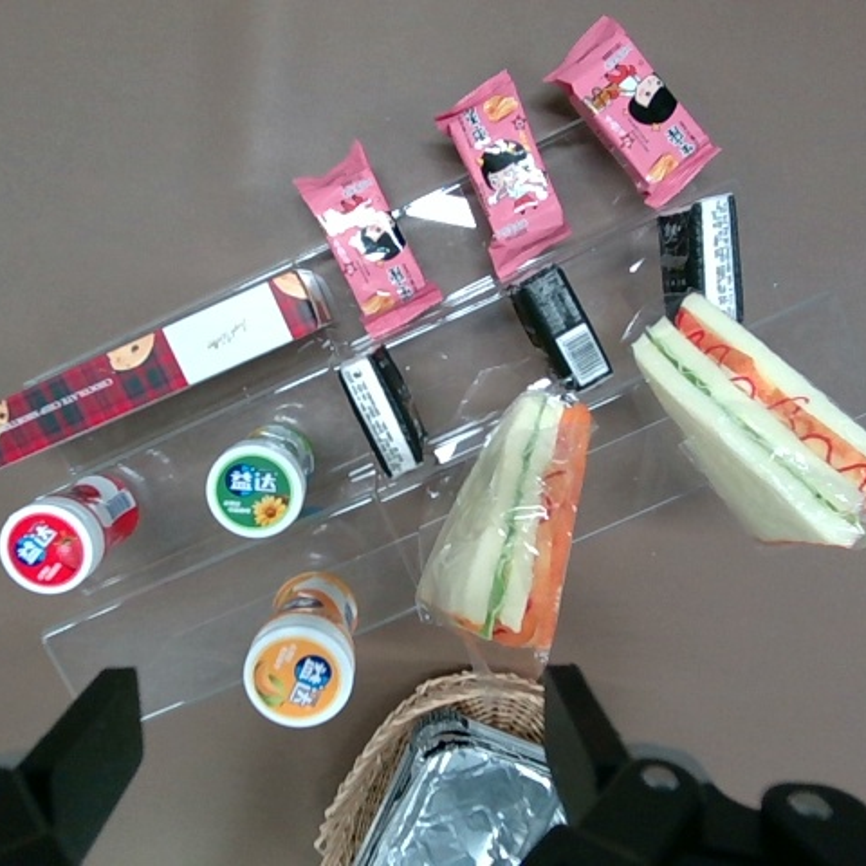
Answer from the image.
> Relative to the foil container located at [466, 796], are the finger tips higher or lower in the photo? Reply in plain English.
The finger tips are higher in the photo.
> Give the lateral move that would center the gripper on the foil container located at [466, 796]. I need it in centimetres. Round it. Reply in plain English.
Estimate: 7 cm right.
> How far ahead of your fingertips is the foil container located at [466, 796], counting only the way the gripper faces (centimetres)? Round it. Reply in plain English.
I'd say 35 cm.
